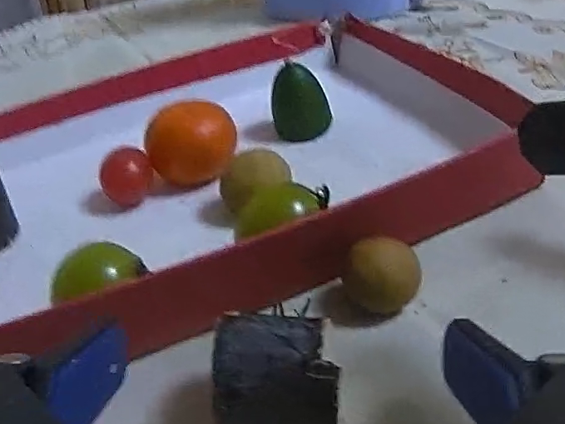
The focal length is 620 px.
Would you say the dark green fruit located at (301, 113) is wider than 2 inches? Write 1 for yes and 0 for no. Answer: 0
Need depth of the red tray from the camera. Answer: 12.2 inches
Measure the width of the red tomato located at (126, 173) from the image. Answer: 1.0 inches
